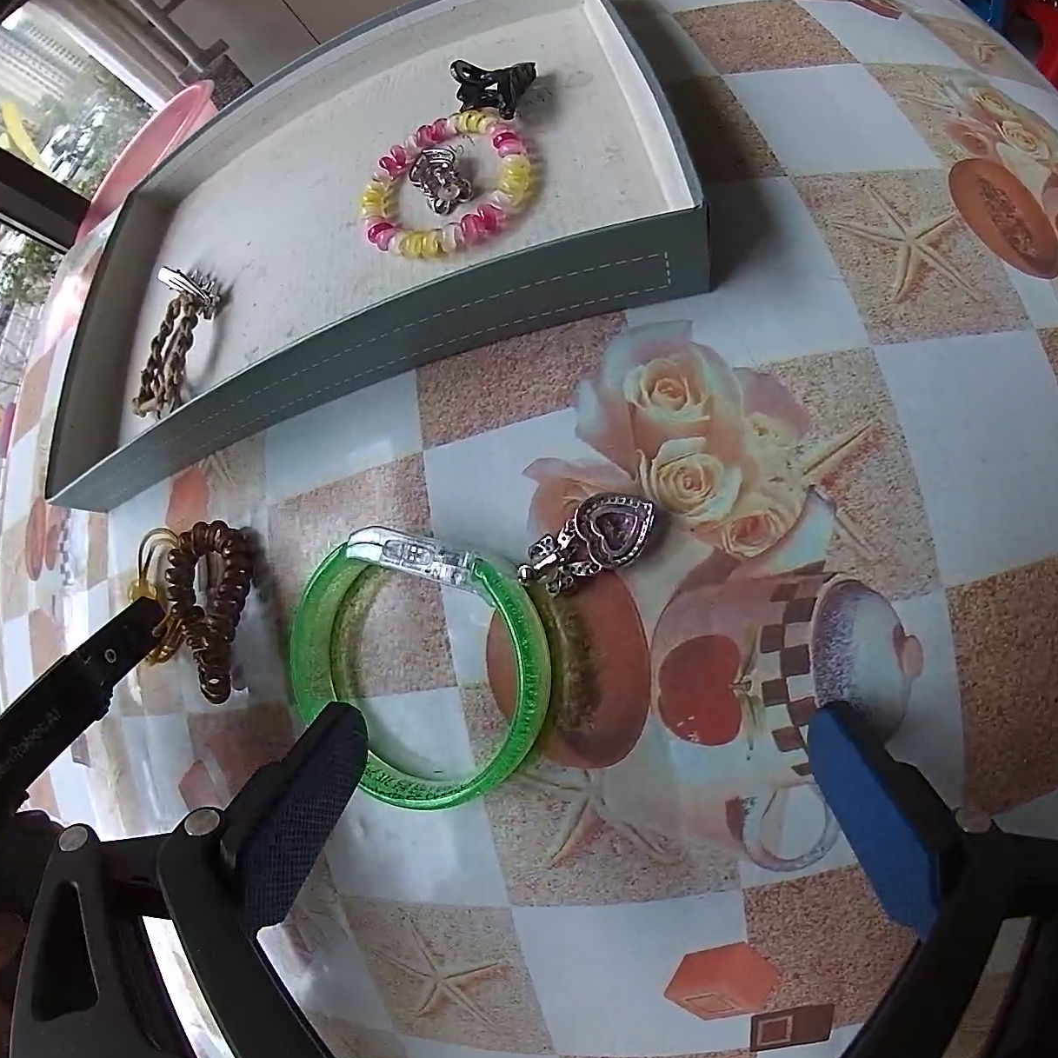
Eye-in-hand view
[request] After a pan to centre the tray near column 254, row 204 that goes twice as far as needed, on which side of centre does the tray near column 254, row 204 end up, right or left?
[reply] Right.
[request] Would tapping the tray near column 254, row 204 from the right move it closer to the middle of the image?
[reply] No.
